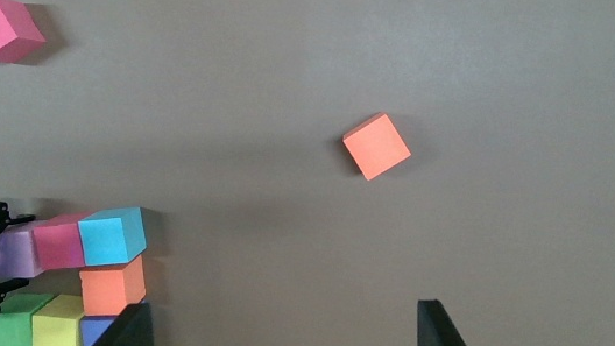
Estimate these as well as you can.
Forward distance along the tool axis, fingertips to the orange block seen at <376, 147>? No need to be exact. Use a full sentence. Answer: Depth-wise, along the approach, the orange block seen at <376, 147> lies in front of the fingers by 390mm.
The orange block seen at <376, 147> is to the right of the end effector, true? Answer: yes
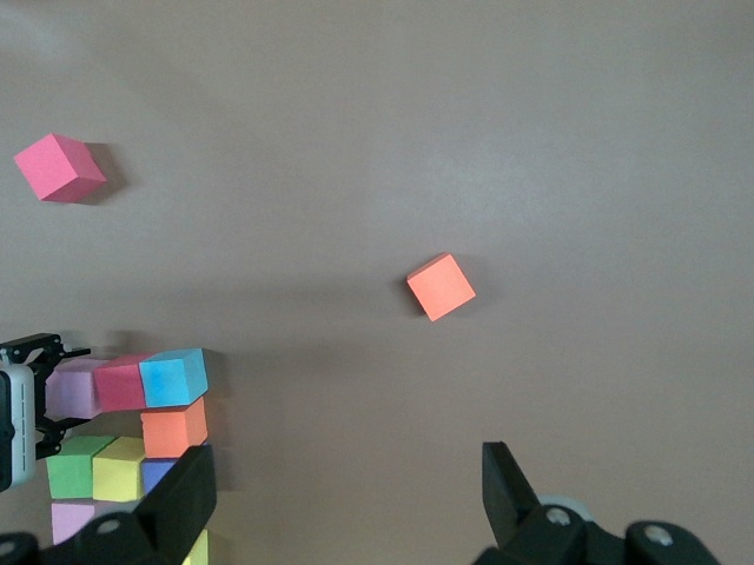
Forward distance along the tool axis, fingertips to the orange block seen at <441, 287>? No need to be exact. Use a full sentence. Answer: Depth-wise, along the approach, the orange block seen at <441, 287> lies in front of the fingers by 390mm.
The orange block seen at <441, 287> is to the right of the end effector, true? Answer: yes
